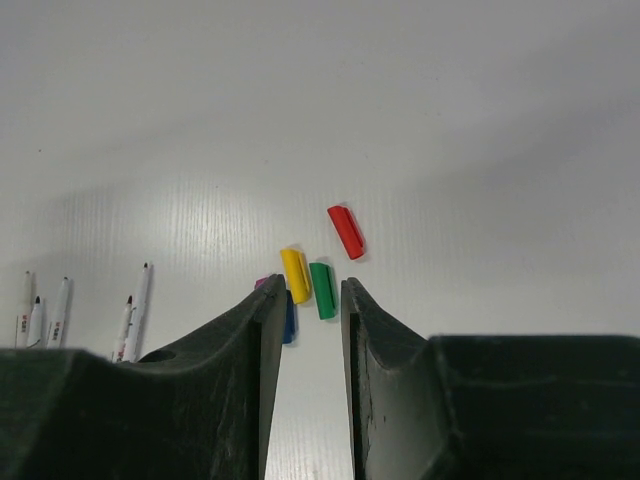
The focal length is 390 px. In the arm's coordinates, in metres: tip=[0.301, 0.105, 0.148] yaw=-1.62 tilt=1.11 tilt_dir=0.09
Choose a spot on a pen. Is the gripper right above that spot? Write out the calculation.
Pen: at (56, 325)
Going straight down, the gripper lands at: (374, 299)
Offset right in the picture ≈ -0.277 m
Offset up in the picture ≈ -0.022 m
Picture right, in the arm's axes = (cos(yaw), sin(yaw)) = (cos(-1.62), sin(-1.62)) = (-0.049, -0.999)
Picture up, in the arm's axes = (-sin(yaw), cos(yaw)) = (0.999, -0.049)
Move = offset right × picture right + offset up × picture up = -0.277 × (-0.049, -0.999) + (-0.022) × (0.999, -0.049) = (-0.008, 0.278) m
New position = tip + move = (0.301, 0.105) + (-0.008, 0.278) = (0.293, 0.383) m
Distance to move = √((-0.008)² + 0.278²) = 0.278 m
Lined up (within 0.02 m)? 0.278 ≥ 0.02, so no
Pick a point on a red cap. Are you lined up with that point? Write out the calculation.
Red cap: at (341, 215)
Going straight down, the gripper lands at: (374, 299)
Offset right in the picture ≈ -0.022 m
Offset up in the picture ≈ 0.060 m
Picture right, in the arm's axes = (cos(yaw), sin(yaw)) = (cos(-1.62), sin(-1.62)) = (-0.049, -0.999)
Picture up, in the arm's axes = (-sin(yaw), cos(yaw)) = (0.999, -0.049)
Move = offset right × picture right + offset up × picture up = -0.022 × (-0.049, -0.999) + 0.060 × (0.999, -0.049) = (0.061, 0.019) m
New position = tip + move = (0.301, 0.105) + (0.061, 0.019) = (0.362, 0.124) m
Distance to move = √(0.061² + 0.019²) = 0.064 m
Lined up (within 0.02 m)? 0.064 ≥ 0.02, so no
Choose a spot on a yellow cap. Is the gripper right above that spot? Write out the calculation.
Yellow cap: at (294, 260)
Going straight down, the gripper lands at: (374, 299)
Offset right in the picture ≈ -0.057 m
Offset up in the picture ≈ 0.028 m
Picture right, in the arm's axes = (cos(yaw), sin(yaw)) = (cos(-1.62), sin(-1.62)) = (-0.049, -0.999)
Picture up, in the arm's axes = (-sin(yaw), cos(yaw)) = (0.999, -0.049)
Move = offset right × picture right + offset up × picture up = -0.057 × (-0.049, -0.999) + 0.028 × (0.999, -0.049) = (0.031, 0.056) m
New position = tip + move = (0.301, 0.105) + (0.031, 0.056) = (0.332, 0.161) m
Distance to move = √(0.031² + 0.056²) = 0.064 m
Lined up (within 0.02 m)? 0.064 ≥ 0.02, so no
